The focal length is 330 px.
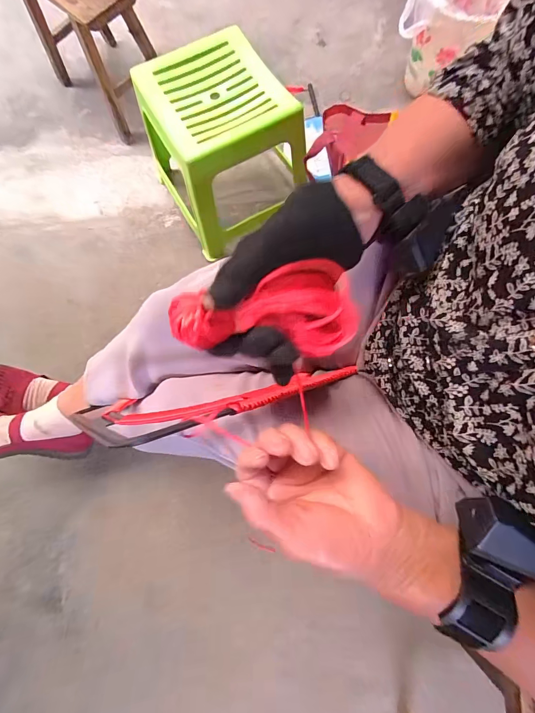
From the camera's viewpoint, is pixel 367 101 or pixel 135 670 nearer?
pixel 135 670

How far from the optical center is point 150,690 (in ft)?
2.309

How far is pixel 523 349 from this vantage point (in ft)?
0.617

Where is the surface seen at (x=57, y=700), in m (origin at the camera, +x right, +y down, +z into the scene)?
(-0.426, 0.700, 0.676)

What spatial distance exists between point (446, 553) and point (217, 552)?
0.683 meters

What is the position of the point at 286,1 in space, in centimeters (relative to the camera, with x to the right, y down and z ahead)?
(5.3, -99.8, 93.6)

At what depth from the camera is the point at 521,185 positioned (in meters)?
0.184

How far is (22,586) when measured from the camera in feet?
2.347

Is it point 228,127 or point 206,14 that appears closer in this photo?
point 228,127

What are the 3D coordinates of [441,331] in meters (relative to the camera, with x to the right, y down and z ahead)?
(0.123, -0.018, 0.235)

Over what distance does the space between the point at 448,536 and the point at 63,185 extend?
110.8 centimetres

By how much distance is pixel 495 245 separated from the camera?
0.654 feet

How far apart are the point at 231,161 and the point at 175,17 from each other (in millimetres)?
713

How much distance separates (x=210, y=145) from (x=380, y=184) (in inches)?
18.57

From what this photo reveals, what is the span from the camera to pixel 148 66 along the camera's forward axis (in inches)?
25.95

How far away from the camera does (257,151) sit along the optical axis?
657 mm

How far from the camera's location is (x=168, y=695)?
0.707m

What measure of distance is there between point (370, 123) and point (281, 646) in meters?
1.096

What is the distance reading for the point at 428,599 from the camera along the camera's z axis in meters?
0.217

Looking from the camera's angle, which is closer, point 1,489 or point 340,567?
point 340,567

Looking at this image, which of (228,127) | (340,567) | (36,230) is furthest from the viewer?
(36,230)

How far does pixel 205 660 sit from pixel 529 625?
0.770 m

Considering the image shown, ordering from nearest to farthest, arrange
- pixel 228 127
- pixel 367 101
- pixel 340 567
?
pixel 340 567 < pixel 228 127 < pixel 367 101
